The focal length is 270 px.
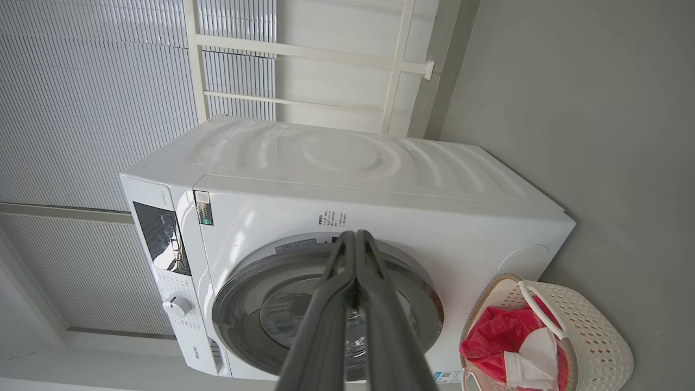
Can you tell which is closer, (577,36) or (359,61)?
(577,36)

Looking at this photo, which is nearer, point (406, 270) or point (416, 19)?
point (406, 270)

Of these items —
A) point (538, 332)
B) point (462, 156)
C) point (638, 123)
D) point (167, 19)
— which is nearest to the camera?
point (638, 123)

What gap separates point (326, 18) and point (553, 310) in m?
1.193

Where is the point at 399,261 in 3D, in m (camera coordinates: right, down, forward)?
(0.093, 0.122, 0.468)

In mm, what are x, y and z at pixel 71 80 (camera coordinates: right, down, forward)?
(-1282, -518, 1174)

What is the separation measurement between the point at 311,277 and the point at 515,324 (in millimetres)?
394

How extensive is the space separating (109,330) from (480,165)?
2.749 metres

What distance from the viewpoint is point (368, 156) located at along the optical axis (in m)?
0.628

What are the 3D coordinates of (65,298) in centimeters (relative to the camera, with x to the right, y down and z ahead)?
(-199.3, 76.0, 178.1)

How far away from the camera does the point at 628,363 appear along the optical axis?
0.354 meters

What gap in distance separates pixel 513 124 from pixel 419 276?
0.506m

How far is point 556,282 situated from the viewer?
0.532 metres

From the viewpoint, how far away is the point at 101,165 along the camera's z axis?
1.368 m

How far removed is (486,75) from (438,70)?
241 mm

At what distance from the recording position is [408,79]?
1.166 m

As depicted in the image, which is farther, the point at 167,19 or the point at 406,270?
the point at 167,19

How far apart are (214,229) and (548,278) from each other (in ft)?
2.224

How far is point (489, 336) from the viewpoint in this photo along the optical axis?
18.98 inches

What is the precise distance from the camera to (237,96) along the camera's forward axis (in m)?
1.188

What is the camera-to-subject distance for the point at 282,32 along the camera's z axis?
1.100 m

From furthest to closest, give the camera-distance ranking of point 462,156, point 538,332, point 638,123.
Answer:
point 462,156
point 538,332
point 638,123

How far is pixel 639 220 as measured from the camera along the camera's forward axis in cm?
38.7
